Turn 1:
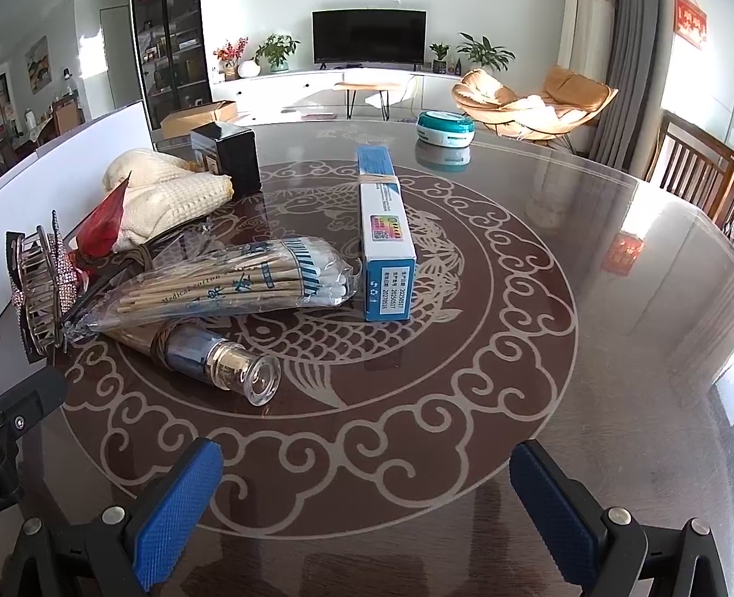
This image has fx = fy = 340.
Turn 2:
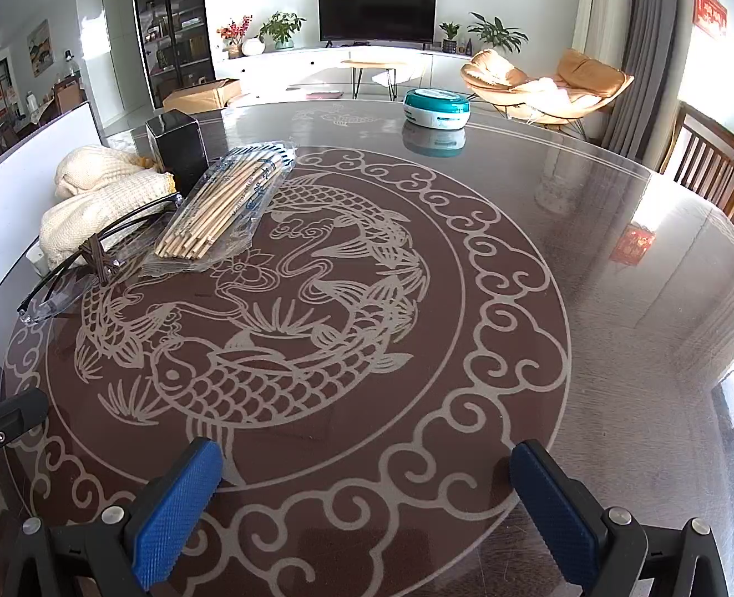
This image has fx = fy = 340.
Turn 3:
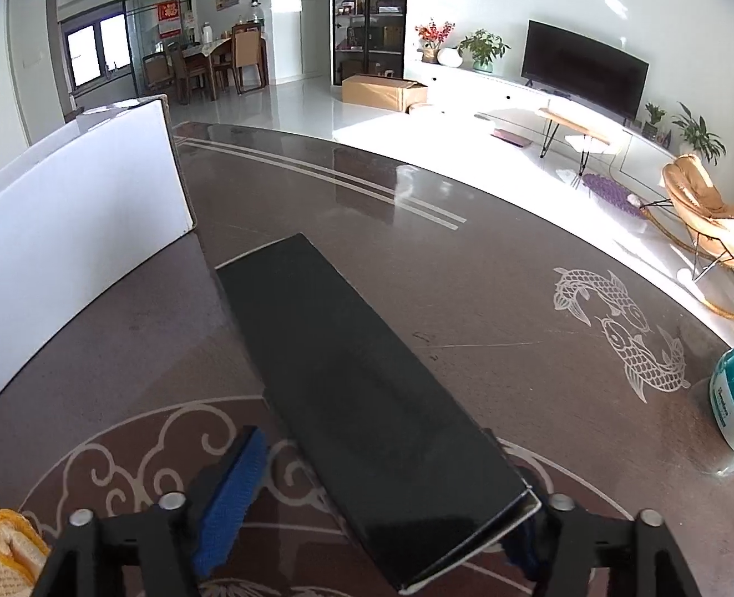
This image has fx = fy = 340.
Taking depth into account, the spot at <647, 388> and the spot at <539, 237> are 11.7 cm apart.
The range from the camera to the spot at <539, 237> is 20.0 cm.
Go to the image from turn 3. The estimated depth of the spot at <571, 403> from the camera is 11.5 cm.
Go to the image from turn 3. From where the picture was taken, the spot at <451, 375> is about 12.5 cm away.
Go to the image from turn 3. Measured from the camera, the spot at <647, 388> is 11.8 cm away.
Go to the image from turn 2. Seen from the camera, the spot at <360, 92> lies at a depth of 228.7 cm.
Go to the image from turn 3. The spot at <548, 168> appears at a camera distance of 171.2 cm.
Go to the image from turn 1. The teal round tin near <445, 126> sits 35.4 cm from the camera.
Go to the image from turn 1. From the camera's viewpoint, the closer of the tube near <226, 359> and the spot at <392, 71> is the tube near <226, 359>.
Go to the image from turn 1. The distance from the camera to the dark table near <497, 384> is 13.7 cm.
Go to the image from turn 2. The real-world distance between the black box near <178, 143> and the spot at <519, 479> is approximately 26.5 cm.
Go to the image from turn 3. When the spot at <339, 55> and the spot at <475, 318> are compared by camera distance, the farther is the spot at <339, 55>.
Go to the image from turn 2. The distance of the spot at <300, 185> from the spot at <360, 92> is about 256.3 cm.
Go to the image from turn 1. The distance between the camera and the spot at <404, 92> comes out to 227.9 cm.
